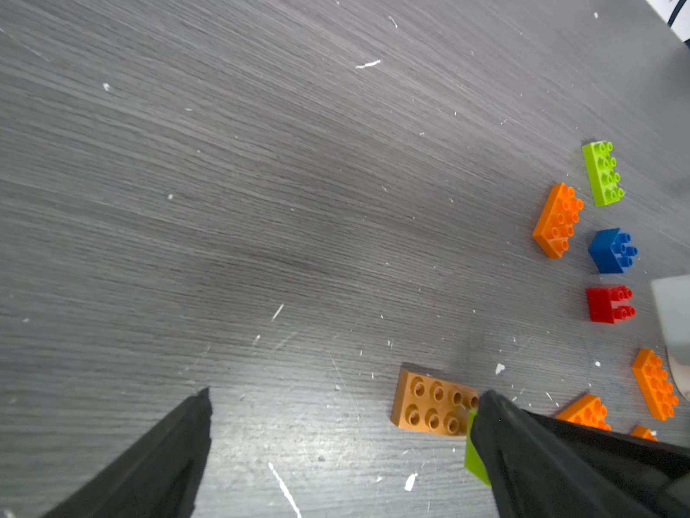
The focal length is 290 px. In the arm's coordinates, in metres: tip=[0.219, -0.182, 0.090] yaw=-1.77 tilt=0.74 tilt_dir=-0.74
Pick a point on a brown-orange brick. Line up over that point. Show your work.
Brown-orange brick: at (434, 402)
Spot straight below the gripper: (280, 364)
Offset right in the picture ≈ 0.101 m
Offset up in the picture ≈ -0.031 m
Picture right, in the arm's axes = (cos(yaw), sin(yaw)) = (cos(-1.77), sin(-1.77)) = (-0.198, -0.980)
Picture up, in the arm's axes = (-sin(yaw), cos(yaw)) = (0.980, -0.198)
Move = offset right · picture right + offset up · picture up = 0.101 · (-0.198, -0.980) + (-0.031) · (0.980, -0.198) = (-0.050, -0.093) m
Target = tip + move = (0.219, -0.182) + (-0.050, -0.093) = (0.169, -0.275) m
Length of the move = √((-0.050)² + (-0.093)²) = 0.106 m
Lined up already (within 0.02 m)? 0.106 ≥ 0.02, so no
